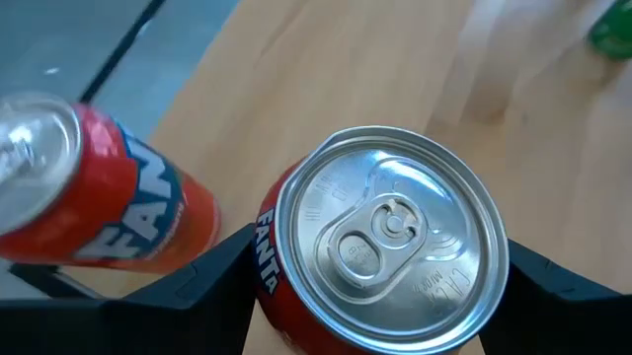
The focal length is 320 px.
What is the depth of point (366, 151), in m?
0.088
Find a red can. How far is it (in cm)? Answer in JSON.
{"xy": [104, 208], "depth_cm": 11.8}
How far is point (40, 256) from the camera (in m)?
0.115
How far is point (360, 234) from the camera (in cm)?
7.5
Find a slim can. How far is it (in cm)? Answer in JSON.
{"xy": [380, 252], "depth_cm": 7.3}
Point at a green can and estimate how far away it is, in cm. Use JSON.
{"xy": [610, 31], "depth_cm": 37.7}
